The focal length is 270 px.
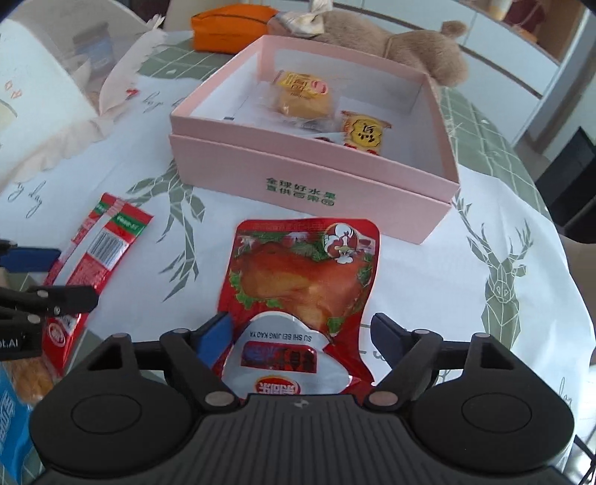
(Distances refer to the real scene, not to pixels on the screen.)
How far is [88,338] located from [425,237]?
0.821 feet

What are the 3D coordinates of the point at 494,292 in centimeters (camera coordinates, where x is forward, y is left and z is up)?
(18.9, -16.3, -3.4)

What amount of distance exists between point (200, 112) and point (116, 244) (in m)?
0.12

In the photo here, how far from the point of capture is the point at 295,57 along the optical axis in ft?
0.86

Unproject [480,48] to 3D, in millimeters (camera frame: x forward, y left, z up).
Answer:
(672, -690, 774)

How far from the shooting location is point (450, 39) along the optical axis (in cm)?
23.8

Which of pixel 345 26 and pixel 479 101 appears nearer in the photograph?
pixel 345 26

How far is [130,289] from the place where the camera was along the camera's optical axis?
0.16 metres

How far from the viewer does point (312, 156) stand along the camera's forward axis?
0.16 m

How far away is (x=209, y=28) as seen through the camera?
30.2 centimetres

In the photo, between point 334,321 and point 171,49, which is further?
point 171,49

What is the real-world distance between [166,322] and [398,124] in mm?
298

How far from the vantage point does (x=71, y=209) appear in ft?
0.60

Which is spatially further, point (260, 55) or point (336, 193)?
point (260, 55)

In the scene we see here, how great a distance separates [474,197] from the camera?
0.797 ft

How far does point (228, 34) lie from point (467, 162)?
1.216ft

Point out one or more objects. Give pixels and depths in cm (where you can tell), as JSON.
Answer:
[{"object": "duck pouch", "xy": [301, 276]}, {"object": "pink box", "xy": [309, 167], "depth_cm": 16.2}]

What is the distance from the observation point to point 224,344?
0.11 m
